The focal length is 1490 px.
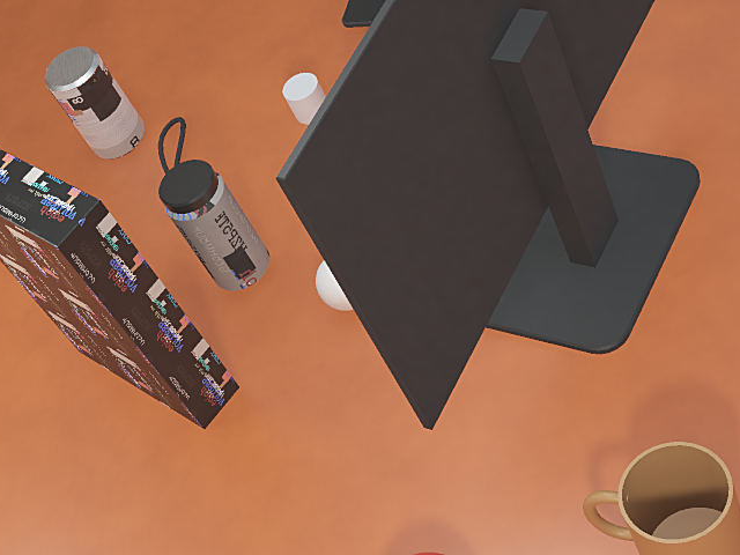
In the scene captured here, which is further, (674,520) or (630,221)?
(630,221)

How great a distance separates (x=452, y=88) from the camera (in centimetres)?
113.0

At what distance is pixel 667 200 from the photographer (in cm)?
137.4

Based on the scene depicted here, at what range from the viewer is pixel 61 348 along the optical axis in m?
1.53

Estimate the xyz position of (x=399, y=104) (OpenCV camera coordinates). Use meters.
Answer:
(0.021, -0.124, 1.071)

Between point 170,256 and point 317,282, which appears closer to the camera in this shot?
point 317,282

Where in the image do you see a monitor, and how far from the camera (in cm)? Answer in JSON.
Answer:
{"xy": [476, 180], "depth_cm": 119.1}

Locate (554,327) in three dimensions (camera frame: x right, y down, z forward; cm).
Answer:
(16.4, 4.5, 133.2)

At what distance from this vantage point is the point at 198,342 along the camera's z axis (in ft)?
4.45

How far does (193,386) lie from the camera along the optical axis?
1374 mm

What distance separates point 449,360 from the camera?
3.976ft

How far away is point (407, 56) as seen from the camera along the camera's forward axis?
1.07 meters

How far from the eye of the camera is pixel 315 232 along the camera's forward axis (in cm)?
101.4

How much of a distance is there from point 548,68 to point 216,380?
0.44 meters

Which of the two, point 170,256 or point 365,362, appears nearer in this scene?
point 365,362

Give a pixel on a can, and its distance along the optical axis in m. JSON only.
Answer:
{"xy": [94, 102], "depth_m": 1.613}

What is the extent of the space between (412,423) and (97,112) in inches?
21.31

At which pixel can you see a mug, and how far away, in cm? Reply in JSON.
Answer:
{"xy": [675, 504], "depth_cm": 118.5}

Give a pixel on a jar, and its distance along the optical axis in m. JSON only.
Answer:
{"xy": [214, 224], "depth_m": 1.418}

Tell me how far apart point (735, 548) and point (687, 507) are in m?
0.09

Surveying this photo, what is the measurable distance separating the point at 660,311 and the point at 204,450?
43.8 cm
